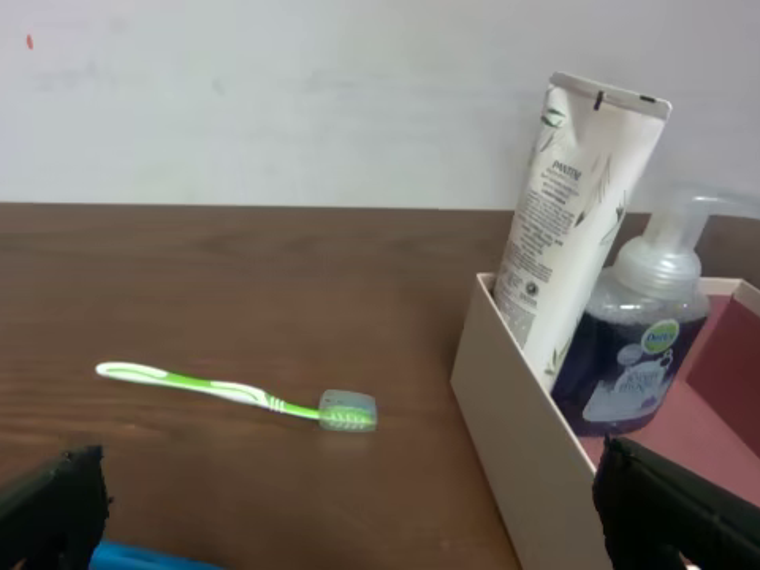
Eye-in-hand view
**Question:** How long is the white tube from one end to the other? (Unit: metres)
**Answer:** ~0.131 m

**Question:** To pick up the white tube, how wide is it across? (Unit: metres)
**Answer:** ~0.051 m

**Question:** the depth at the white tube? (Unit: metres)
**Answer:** ~0.236 m

